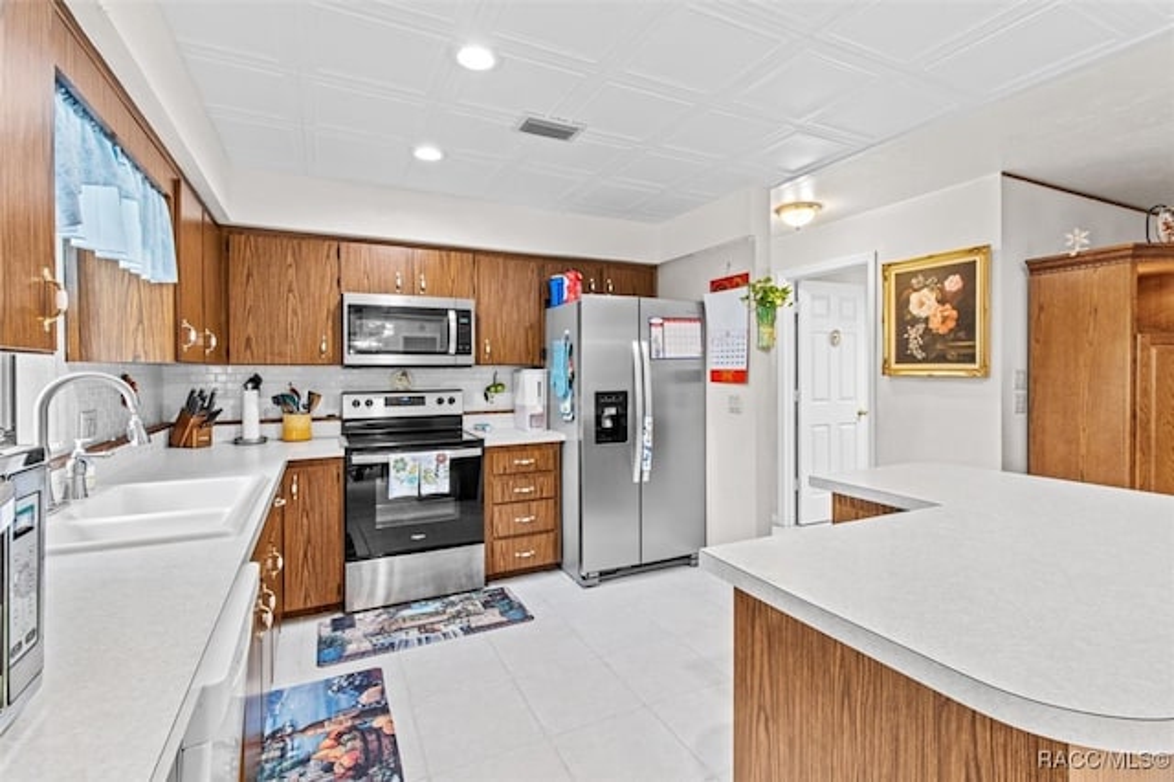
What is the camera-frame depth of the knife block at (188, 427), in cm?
294.5
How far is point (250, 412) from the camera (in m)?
3.252
